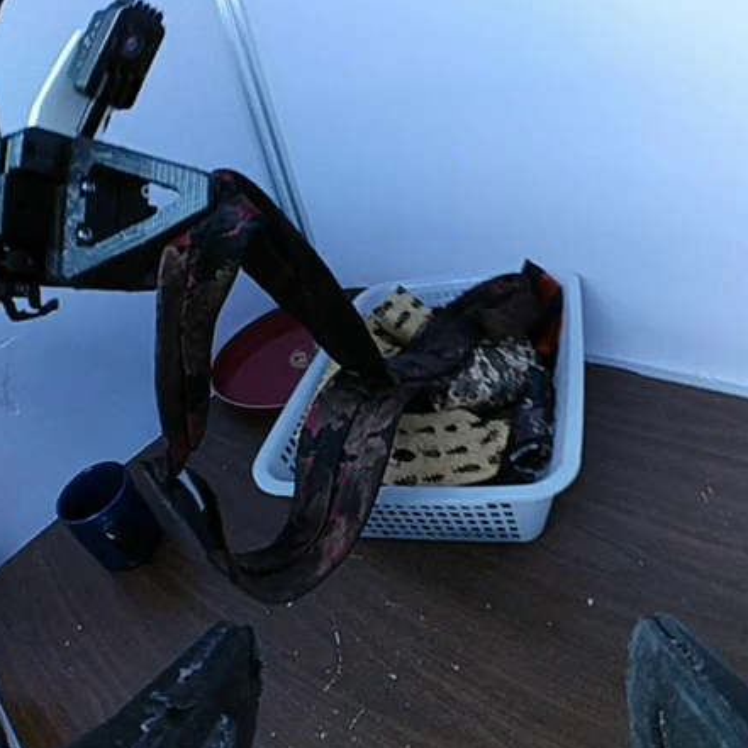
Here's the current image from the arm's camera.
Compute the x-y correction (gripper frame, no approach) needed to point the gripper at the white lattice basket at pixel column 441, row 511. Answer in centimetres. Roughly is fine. The gripper should go 1 cm right and 20 cm down.
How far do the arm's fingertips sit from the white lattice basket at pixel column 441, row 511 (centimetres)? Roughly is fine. 34 cm away.
